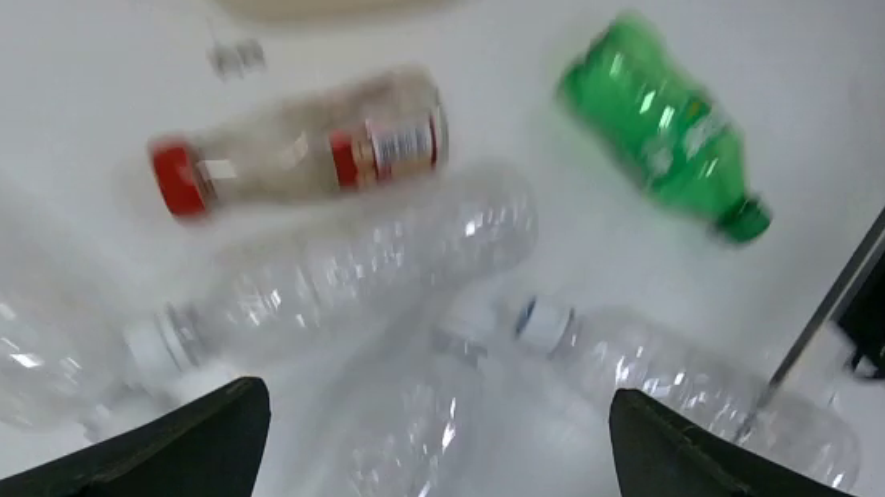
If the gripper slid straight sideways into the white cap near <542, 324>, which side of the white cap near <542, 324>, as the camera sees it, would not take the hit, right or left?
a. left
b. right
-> b
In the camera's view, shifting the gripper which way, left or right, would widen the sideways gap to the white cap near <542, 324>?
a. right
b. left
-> b
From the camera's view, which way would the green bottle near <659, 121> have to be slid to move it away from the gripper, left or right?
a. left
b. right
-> b
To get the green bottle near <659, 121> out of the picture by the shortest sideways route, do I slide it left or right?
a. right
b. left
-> a
